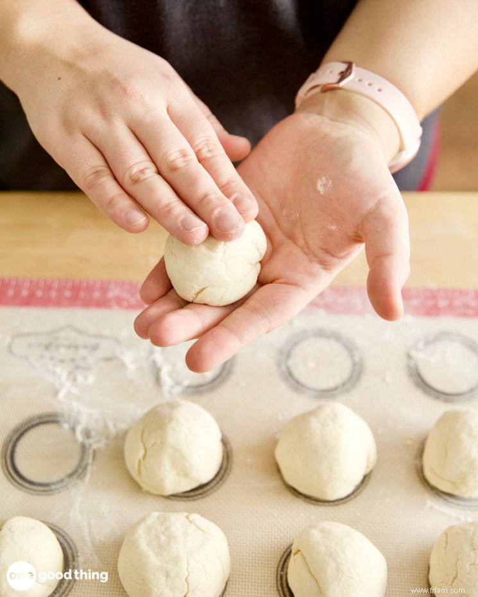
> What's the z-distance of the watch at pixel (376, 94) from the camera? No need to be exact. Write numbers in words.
Forty-eight centimetres
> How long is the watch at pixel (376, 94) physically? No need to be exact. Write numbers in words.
Seven centimetres
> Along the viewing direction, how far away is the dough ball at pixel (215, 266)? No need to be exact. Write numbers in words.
Forty-five centimetres
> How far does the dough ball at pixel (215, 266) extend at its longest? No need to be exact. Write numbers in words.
Five centimetres
